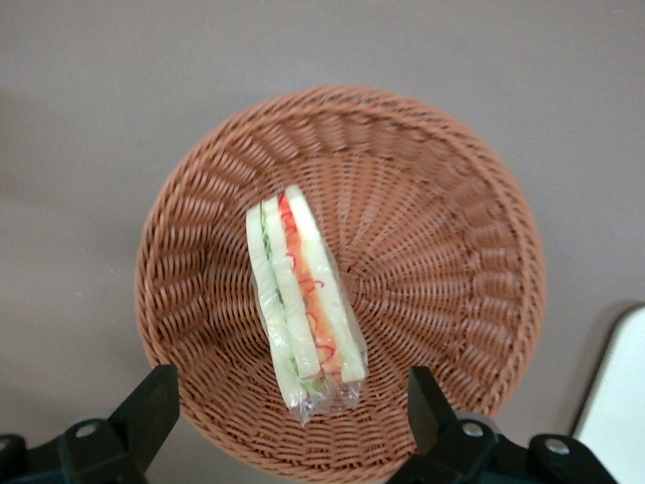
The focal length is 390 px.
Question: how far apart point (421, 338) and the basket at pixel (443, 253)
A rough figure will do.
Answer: 7 centimetres

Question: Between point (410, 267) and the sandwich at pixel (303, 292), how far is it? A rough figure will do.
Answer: 12 centimetres

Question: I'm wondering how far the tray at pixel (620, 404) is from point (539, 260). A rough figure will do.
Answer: 19 centimetres

